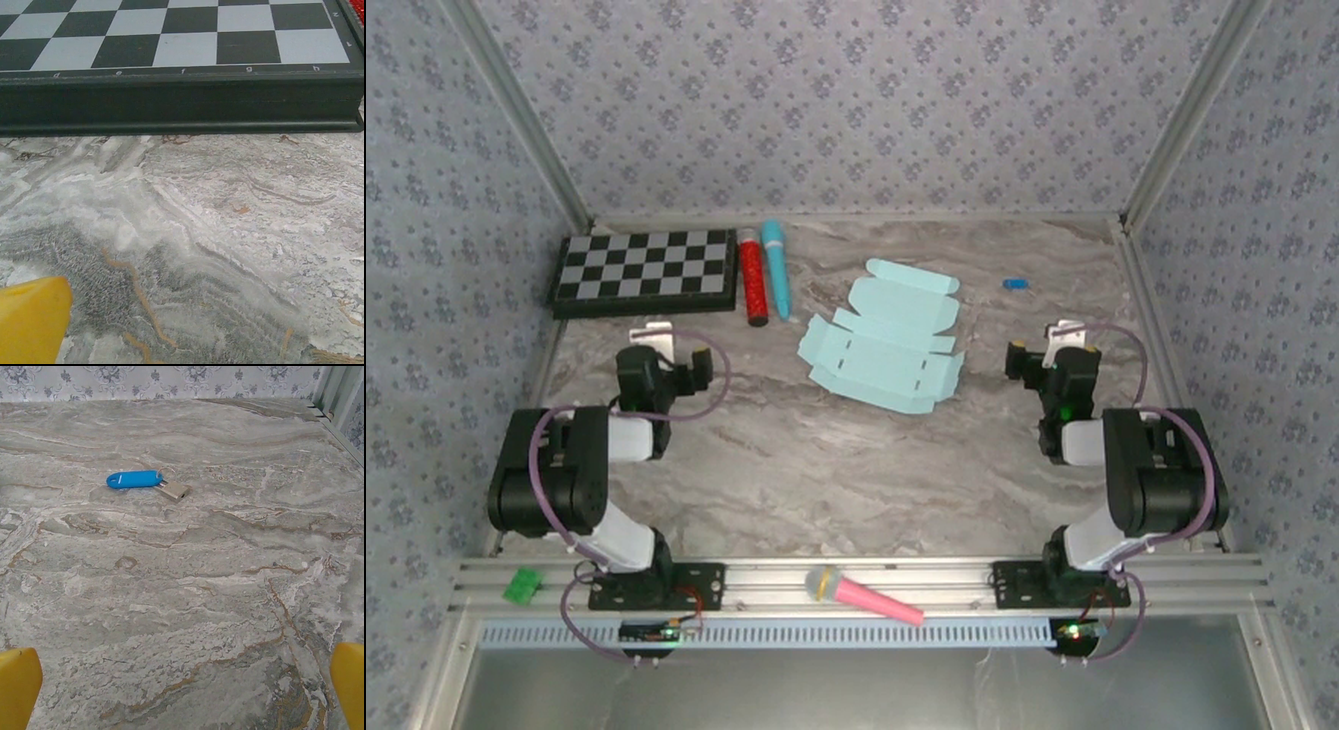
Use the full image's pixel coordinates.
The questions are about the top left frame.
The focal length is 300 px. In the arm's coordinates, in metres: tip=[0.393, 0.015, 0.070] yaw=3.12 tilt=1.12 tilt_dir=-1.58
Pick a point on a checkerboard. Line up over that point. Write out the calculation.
Checkerboard: pixel (171, 45)
Going straight down, the gripper lands at: (220, 332)
Offset right in the picture ~ -0.031 m
Offset up in the picture ~ 0.165 m
Picture right, in the arm's axes = (cos(yaw), sin(yaw)) = (cos(3.12), sin(3.12)) = (-1.000, 0.022)
Picture up, in the arm's axes = (-sin(yaw), cos(yaw)) = (-0.022, -1.000)
Move = offset right * picture right + offset up * picture up = -0.031 * (-1.000, 0.022) + 0.165 * (-0.022, -1.000) = (0.027, -0.166) m
Target = tip + move = (0.393, 0.015) + (0.027, -0.166) = (0.420, -0.151) m
Length of the move = sqrt(0.027**2 + (-0.166)**2) = 0.168 m
Already lined up (within 0.02 m)? 0.168 >= 0.02, so no
